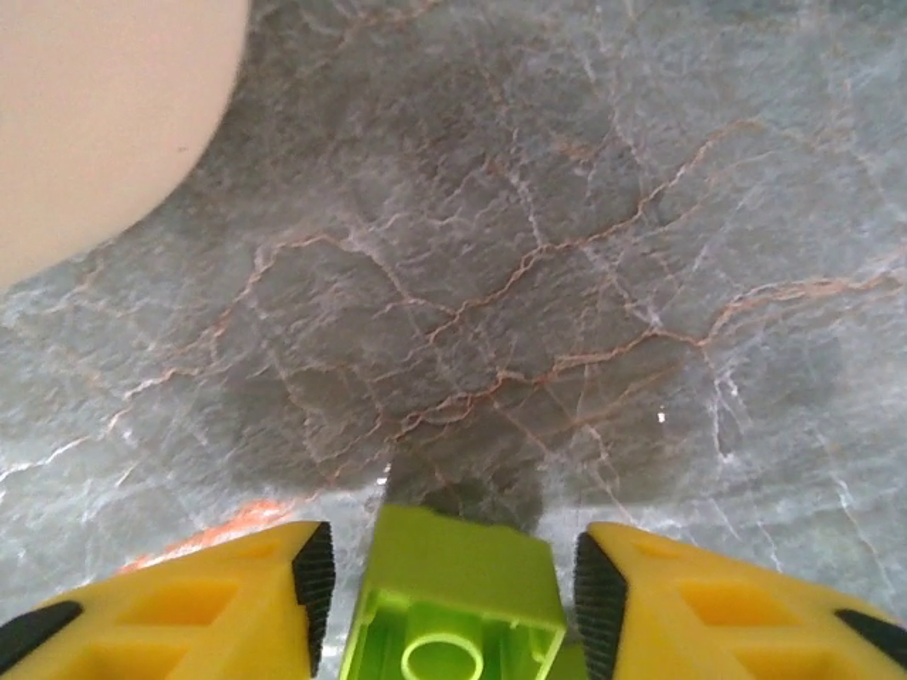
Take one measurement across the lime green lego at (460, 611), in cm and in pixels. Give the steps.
True size ≈ 3.1 cm
Edges: (362, 589), (563, 635)
Size in pixels = sqrt((563 - 362)^2 + (635 - 589)^2) = 206 px
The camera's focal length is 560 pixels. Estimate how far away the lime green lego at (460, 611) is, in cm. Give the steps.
Depth = focal length * true size / size in pixels = 560 * 3.1 / 206 = 8.4 cm
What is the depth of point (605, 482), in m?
0.101
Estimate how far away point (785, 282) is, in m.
0.087
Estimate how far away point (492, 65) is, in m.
0.078
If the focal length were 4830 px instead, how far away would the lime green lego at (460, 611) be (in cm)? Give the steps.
Depth = focal length * true size / size in pixels = 4830 * 3.1 / 206 = 72.7 cm
